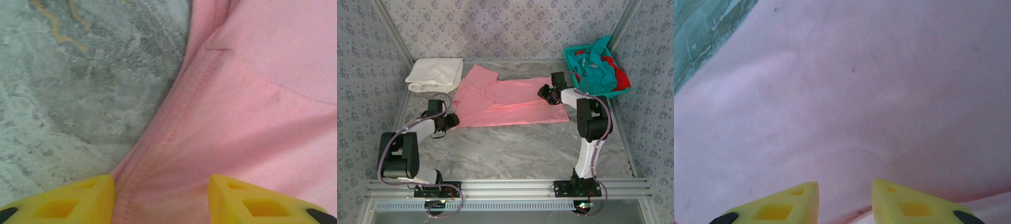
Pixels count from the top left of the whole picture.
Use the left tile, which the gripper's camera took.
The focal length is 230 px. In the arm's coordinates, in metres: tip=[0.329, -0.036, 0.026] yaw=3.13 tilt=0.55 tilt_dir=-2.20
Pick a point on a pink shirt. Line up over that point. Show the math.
Pink shirt: pixel (257, 108)
Going straight down, the gripper lands at: (153, 179)
Offset right in the picture ~ 0.057 m
Offset up in the picture ~ 0.032 m
Picture right, in the arm's axes = (cos(yaw), sin(yaw)) = (cos(3.13), sin(3.13)) = (-1.000, 0.012)
Picture up, in the arm's axes = (-sin(yaw), cos(yaw)) = (-0.012, -1.000)
Move = offset right * picture right + offset up * picture up = 0.057 * (-1.000, 0.012) + 0.032 * (-0.012, -1.000) = (-0.057, -0.031) m
New position = tip + move = (0.329, -0.036) + (-0.057, -0.031) = (0.272, -0.067) m
Distance to move = sqrt((-0.057)**2 + (-0.031)**2) = 0.065 m
Lined up to begin with (within 0.02 m)? 0.065 >= 0.02, so no
